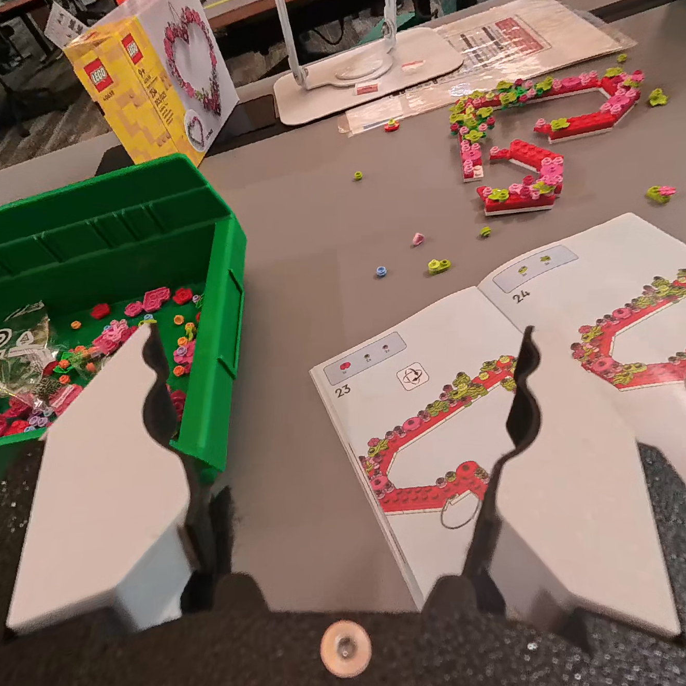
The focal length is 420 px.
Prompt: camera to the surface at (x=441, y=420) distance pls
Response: 23.4 centimeters.

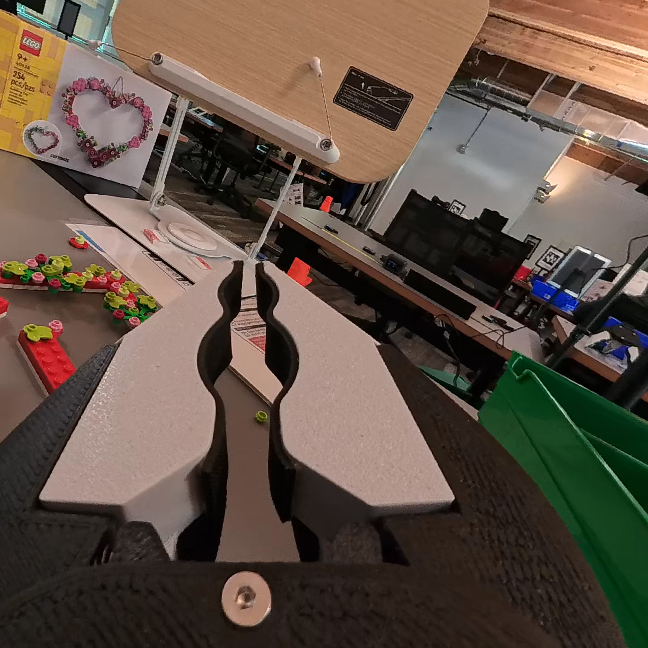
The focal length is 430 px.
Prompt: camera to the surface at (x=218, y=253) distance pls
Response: 48.3 centimeters.

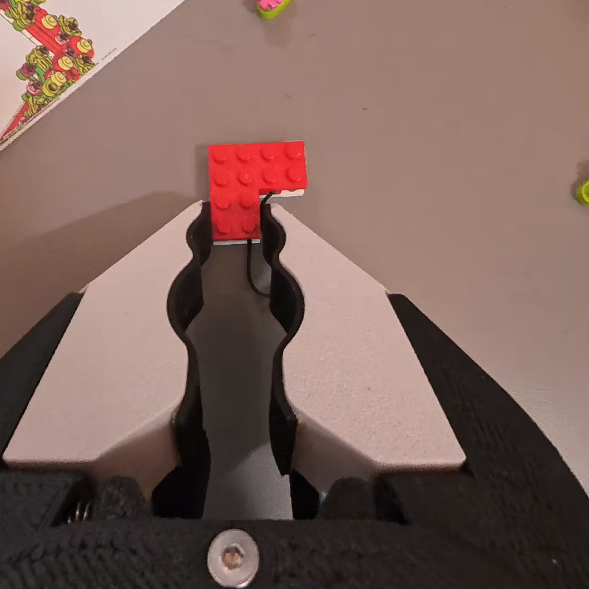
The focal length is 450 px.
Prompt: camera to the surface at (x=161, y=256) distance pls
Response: 10.4 centimeters.

